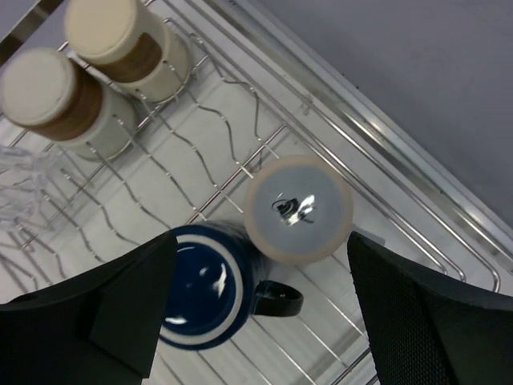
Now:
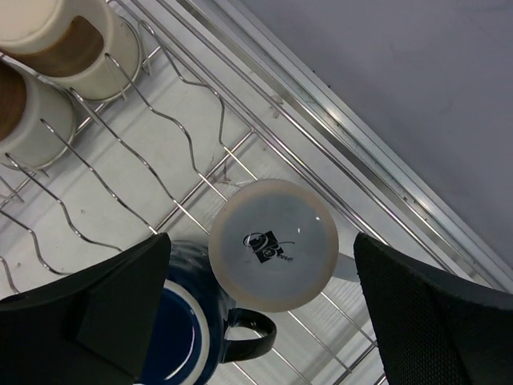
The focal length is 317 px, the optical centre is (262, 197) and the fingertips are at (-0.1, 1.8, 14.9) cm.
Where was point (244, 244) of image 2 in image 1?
[272, 209]
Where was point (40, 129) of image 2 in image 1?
[112, 124]
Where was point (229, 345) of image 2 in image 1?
[259, 299]
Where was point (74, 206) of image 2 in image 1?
[138, 187]
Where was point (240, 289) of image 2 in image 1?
[268, 246]
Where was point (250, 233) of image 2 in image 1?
[277, 200]
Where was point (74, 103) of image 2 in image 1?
[136, 107]
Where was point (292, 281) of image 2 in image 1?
[313, 240]
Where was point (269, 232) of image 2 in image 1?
[294, 199]
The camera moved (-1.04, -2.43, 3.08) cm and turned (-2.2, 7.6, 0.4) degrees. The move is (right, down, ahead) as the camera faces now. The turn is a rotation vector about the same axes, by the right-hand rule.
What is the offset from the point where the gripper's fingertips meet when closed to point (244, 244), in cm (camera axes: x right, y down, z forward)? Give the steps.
Same point in image 1: (272, 209)
Lens distortion: small
With the camera's turn undone = (272, 209) rotated by (2.2, -7.6, -0.4) degrees = (230, 197)
Disparity in y = 197 − 244 = -47 px
Pixels from centre = 197 − 197 = 0 px
Depth = (focal length × move down − pixels from centre × move ahead) / disparity = (317 × (-2.43) − 0 × 3.08) / (-47) = (-770.31 − 0) / (-47) = -770.31 / (-47) = 16.4 cm
Right of the camera = (x − centre x) × depth / focal length = (244 − 262) × 16.4 / 317 = -0.9 cm
Down from the camera = (y − centre y) × depth / focal length = (244 − 197) × 16.4 / 317 = 2.4 cm
Offset = (right, down, depth) − fingertips = (-0.9, 2.4, 16.4) − (-0.1, 1.8, 14.9) = (-0.8, 0.6, 1.5) cm
Between the fingers? maybe
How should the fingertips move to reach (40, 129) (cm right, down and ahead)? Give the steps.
Same point in image 1: (112, 124)
Lens distortion: small
With the camera's turn undone = (112, 124) rotated by (2.2, -7.6, -0.4) degrees = (54, 106)
Disparity in y = 106 − 129 = -23 px
Pixels from centre = 106 − 197 = -91 px
Depth = (focal length × move down − pixels from centre × move ahead) / disparity = (317 × (-2.43) − (-91) × 3.08) / (-23) = (-770.31 − (-280.28)) / (-23) = -490.03 / (-23) = 21.3 cm
Right of the camera ≈ -15.2 cm
Down from the camera ≈ -4.6 cm
Offset = (right, down, depth) − fingertips = (-15.2, -4.6, 21.3) − (-0.1, 1.8, 14.9) = (-15.1, -6.4, 6.4) cm
Between the fingers? no
